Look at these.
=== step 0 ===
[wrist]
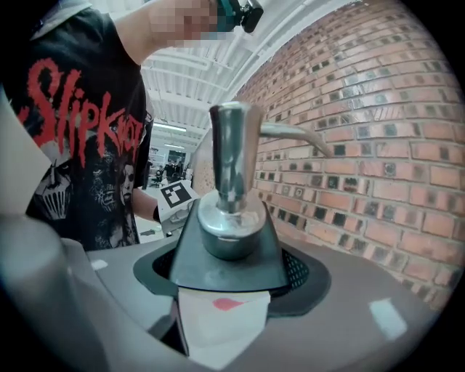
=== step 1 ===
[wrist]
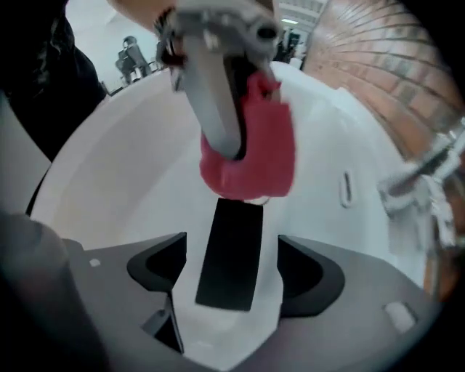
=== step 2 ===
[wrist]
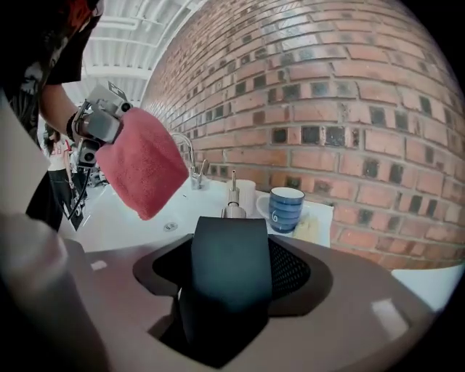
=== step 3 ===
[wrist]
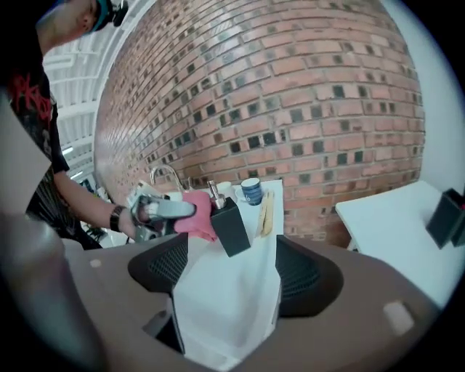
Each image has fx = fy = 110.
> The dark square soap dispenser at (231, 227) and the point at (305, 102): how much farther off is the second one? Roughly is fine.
7 cm
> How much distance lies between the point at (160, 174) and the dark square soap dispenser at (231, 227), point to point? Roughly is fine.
75 cm
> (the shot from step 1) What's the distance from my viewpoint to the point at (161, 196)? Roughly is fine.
17 cm
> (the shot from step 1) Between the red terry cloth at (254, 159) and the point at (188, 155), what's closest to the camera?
The red terry cloth at (254, 159)
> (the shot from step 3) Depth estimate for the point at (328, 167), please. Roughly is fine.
34 cm
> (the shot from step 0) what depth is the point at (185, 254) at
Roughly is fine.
6 cm
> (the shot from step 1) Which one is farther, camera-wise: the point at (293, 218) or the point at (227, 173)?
The point at (293, 218)
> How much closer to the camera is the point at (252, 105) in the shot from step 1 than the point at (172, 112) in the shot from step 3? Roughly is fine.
42 cm
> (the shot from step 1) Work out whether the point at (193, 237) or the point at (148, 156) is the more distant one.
The point at (148, 156)
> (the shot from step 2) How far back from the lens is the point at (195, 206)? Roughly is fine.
41 cm
